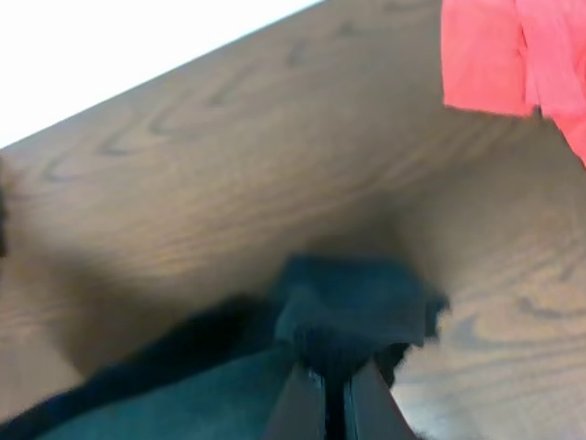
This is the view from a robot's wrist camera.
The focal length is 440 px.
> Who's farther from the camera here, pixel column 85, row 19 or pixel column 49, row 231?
pixel column 49, row 231
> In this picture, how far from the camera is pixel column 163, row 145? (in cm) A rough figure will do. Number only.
71
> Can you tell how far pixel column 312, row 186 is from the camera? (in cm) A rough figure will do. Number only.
60
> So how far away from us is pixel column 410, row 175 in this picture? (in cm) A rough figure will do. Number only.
56
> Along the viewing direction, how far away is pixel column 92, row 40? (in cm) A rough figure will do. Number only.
66
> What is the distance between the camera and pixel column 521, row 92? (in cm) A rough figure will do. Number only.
54
